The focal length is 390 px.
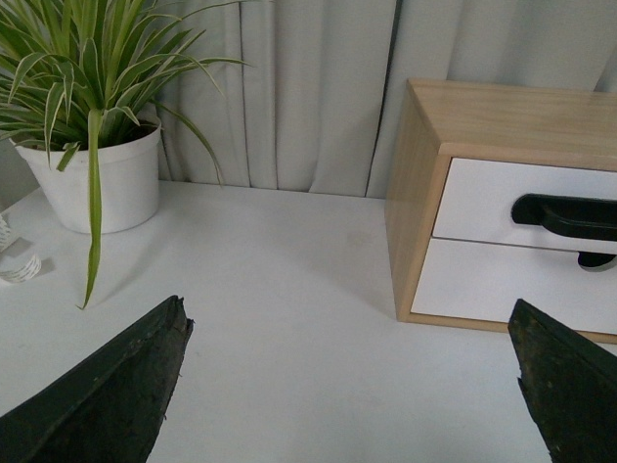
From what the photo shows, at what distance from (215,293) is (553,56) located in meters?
0.533

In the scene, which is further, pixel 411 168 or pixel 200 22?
pixel 200 22

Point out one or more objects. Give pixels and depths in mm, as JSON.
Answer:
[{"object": "white pot", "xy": [130, 184], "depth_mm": 528}, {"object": "drawer", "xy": [484, 199], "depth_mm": 342}]

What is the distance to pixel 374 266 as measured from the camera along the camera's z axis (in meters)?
0.521

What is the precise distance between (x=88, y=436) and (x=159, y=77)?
51.1cm

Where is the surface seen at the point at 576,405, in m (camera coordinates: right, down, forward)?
(0.053, 0.034, 0.076)

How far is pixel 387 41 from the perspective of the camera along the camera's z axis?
51.6cm

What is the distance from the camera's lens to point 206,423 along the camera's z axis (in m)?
0.327

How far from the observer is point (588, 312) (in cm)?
39.8

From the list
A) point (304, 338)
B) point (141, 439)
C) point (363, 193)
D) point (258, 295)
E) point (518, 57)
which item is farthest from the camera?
point (363, 193)

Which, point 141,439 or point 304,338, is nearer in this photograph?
point 141,439

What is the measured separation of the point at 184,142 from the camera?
64.6cm

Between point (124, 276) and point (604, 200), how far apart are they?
50.8 centimetres

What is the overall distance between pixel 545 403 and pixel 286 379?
0.311 m

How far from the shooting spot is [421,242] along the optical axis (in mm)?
372

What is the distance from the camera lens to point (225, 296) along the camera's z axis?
18.11 inches

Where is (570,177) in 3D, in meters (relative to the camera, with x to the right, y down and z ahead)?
(0.219, -0.045, 0.325)

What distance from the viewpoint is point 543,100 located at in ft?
1.560
